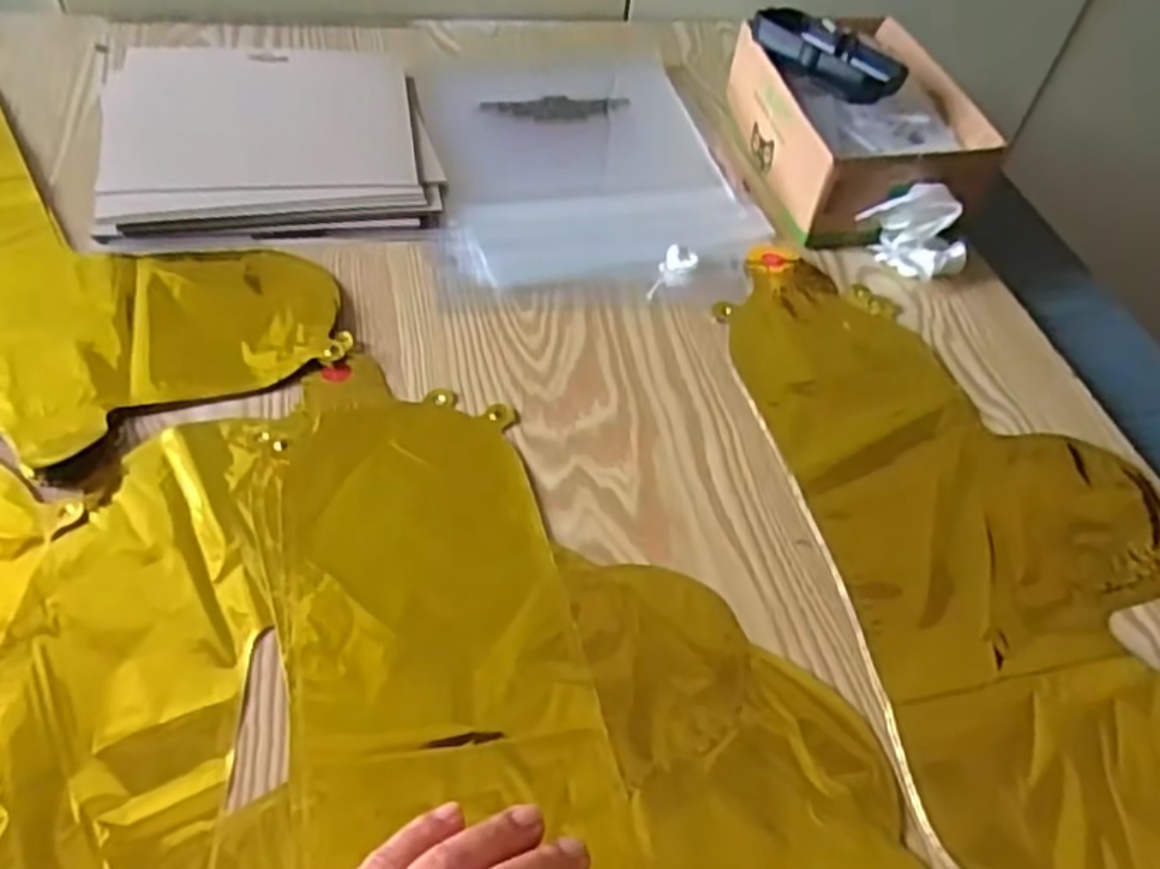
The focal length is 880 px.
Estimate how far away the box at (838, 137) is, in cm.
62.0
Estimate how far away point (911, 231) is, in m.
0.546
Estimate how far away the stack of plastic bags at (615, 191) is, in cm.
63.3
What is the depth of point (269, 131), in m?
0.584
